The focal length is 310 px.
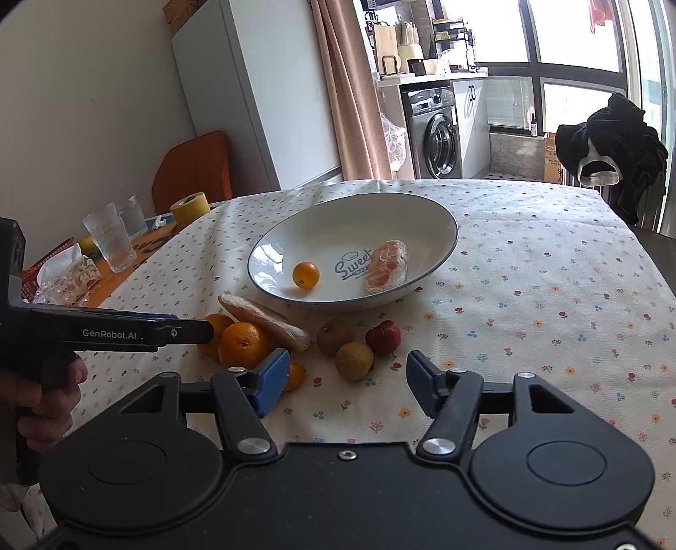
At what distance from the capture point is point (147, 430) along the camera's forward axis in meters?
0.05

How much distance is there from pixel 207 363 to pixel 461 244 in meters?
0.28

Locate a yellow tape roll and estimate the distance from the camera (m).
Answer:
[190, 208], 0.563 m

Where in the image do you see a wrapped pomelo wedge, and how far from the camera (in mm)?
(386, 265), 269 mm

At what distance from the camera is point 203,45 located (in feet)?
2.87

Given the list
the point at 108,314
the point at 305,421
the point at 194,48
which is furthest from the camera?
the point at 194,48

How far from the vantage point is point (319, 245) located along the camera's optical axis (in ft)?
1.19

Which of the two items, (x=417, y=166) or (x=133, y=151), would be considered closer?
(x=133, y=151)

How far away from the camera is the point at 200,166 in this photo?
109.5 centimetres

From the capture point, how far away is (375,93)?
3.866ft

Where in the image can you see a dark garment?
[612, 143]

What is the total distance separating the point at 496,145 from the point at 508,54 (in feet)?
2.82

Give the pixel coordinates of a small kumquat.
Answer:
[306, 274]

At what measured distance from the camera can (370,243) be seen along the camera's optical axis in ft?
1.15

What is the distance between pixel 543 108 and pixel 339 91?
6.471 feet

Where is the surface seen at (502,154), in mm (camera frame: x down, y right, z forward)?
(-1112, 1375, 2393)

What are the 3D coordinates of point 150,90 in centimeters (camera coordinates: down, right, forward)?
(-84.1, -87.5, 100.9)

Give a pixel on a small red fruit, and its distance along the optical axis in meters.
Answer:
(383, 336), 0.215 meters

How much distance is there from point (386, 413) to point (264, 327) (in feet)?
0.35

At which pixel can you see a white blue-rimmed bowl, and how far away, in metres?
(440,213), 0.311 metres

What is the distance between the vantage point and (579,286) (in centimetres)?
22.7

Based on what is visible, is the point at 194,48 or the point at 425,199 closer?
the point at 425,199

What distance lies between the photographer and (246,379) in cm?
9.5
